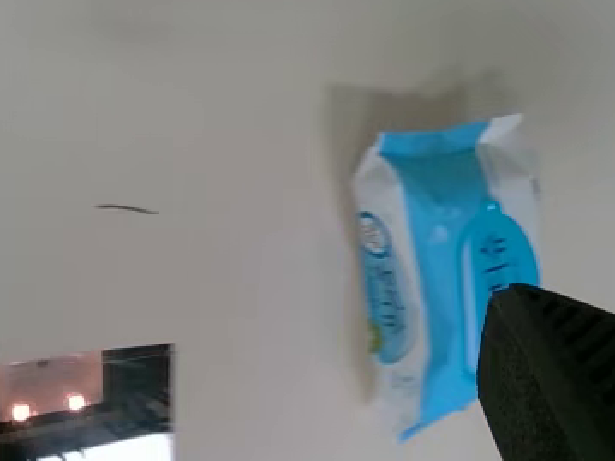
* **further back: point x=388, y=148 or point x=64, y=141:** point x=388, y=148
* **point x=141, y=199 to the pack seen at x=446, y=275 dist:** 0.12 m
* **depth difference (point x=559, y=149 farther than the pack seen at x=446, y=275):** 0.11 m
